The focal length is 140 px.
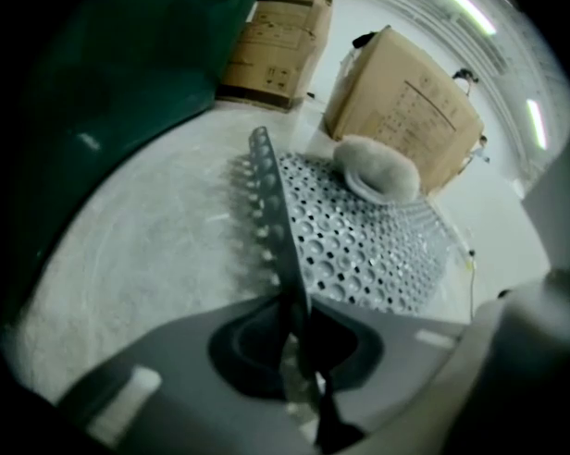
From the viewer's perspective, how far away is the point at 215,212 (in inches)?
5.85

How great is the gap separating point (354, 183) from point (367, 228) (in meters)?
0.088

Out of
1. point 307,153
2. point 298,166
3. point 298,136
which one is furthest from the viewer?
point 298,136

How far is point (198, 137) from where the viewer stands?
23.3 centimetres

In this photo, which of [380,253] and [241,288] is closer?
[241,288]

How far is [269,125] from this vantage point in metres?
0.358

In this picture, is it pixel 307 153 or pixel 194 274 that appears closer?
pixel 194 274

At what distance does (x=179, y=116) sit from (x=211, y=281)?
14.78 inches

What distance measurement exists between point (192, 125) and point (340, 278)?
439mm

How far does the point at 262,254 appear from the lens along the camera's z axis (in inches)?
5.34

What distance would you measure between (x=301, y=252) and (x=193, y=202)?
0.452ft

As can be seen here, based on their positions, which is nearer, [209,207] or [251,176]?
[209,207]

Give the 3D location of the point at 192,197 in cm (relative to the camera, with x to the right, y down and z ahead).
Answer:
(-11.2, -3.6, 15.2)

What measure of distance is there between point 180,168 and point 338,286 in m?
0.263

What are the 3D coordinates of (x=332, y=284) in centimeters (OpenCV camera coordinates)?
(4.9, 6.0, 13.6)

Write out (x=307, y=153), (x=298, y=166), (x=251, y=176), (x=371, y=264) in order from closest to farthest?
(x=371, y=264) → (x=251, y=176) → (x=298, y=166) → (x=307, y=153)

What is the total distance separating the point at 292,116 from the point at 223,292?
66.3 cm

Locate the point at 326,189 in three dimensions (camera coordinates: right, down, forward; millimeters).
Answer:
(71, -67, 230)

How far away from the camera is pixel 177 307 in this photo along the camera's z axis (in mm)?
89

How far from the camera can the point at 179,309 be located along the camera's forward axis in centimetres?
8.9

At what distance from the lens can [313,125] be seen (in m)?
0.497

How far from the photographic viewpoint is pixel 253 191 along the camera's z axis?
0.181m

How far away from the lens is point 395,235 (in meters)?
0.214
